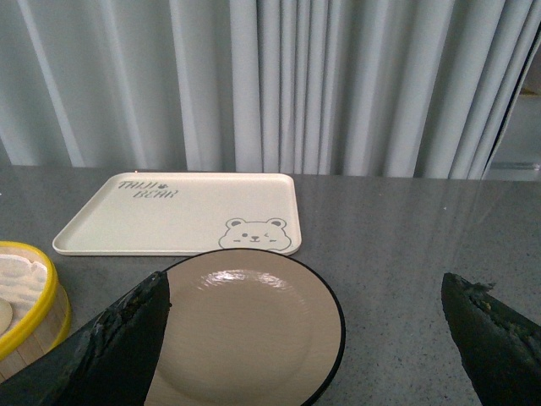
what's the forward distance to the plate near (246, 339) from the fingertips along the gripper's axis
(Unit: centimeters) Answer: Measured along the approach axis, the fingertips are short of the plate near (246, 339) by 16.0 cm.
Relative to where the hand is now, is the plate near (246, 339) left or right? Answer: Relative to the gripper, the plate near (246, 339) is on the left.
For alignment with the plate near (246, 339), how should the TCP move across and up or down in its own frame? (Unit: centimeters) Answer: To center the plate near (246, 339) on the tool axis, the gripper moves 3.4 cm to the left and 22.8 cm down.
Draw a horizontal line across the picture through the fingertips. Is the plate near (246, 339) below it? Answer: Yes.
